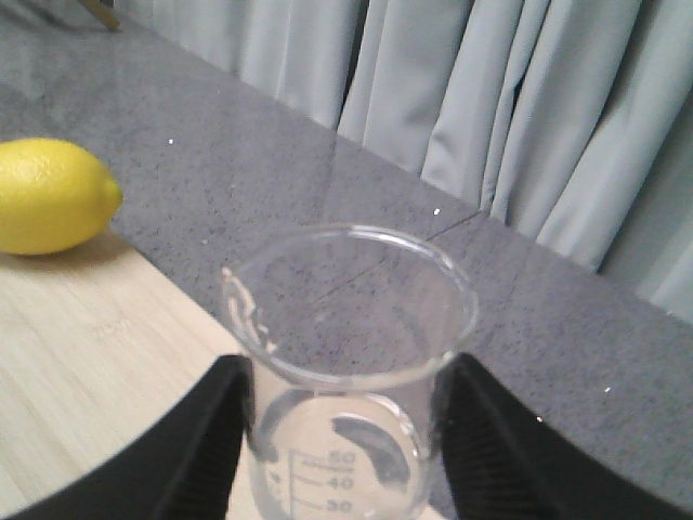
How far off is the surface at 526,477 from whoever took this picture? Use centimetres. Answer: 7.2
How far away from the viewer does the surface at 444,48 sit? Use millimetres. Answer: 523
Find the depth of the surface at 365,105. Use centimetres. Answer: 58.8
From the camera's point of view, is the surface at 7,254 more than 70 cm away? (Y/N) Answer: N
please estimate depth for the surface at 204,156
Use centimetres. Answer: 49.7
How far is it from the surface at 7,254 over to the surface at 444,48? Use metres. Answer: 0.414
